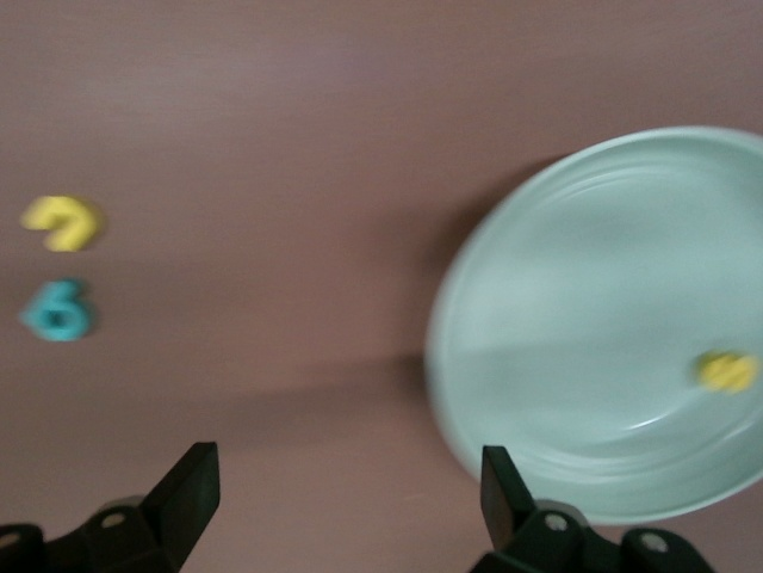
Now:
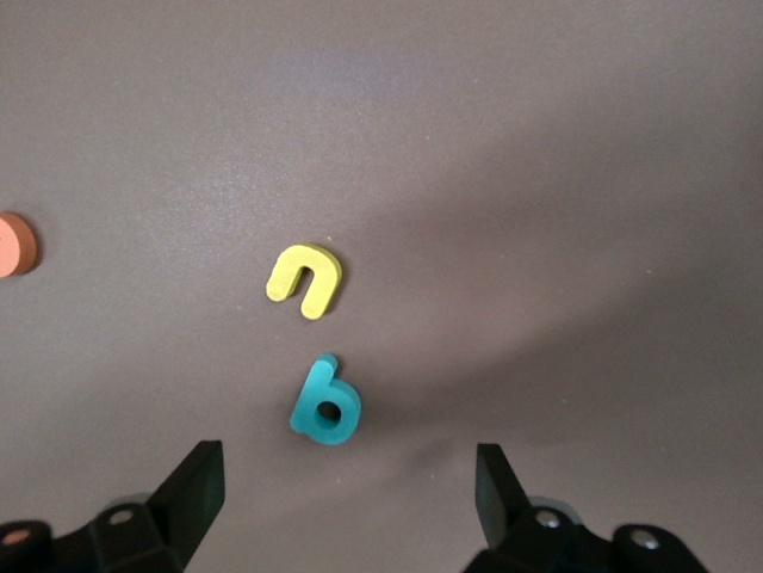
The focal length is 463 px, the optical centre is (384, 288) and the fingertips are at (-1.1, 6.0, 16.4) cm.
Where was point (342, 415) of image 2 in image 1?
[67, 322]
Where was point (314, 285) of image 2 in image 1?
[68, 229]
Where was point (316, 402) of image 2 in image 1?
[46, 309]
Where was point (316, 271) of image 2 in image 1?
[74, 220]
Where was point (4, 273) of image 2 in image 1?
out of view
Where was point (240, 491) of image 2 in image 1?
out of view
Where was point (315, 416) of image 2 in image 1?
[42, 317]
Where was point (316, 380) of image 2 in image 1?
[52, 294]
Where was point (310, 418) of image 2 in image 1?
[37, 317]
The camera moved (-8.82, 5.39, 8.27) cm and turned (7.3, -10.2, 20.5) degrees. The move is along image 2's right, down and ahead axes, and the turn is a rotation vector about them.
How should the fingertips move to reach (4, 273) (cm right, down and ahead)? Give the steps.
Match in image 1: out of view, so can't triangulate
Estimated depth ≈ 17.9 cm
Right of the camera ≈ -14.9 cm
Down from the camera ≈ -0.6 cm
Offset = (right, down, depth) − fingertips = (-14.9, -0.6, 17.9) − (-1.1, 6.0, 16.4) = (-13.8, -6.6, 1.5) cm
Would closing now pinch that exact spot? no
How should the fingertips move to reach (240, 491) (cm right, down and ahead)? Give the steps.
Match in image 1: out of view, so can't triangulate
Estimated depth ≈ 19.6 cm
Right of the camera = (x − centre x) × depth / focal length = (240 − 384) × 19.6 / 463 = -6.1 cm
Down from the camera = (y − centre y) × depth / focal length = (491 − 288) × 19.6 / 463 = 8.6 cm
Offset = (right, down, depth) − fingertips = (-6.1, 8.6, 19.6) − (-1.1, 6.0, 16.4) = (-5.0, 2.6, 3.2) cm
Would closing now pinch that exact spot? no
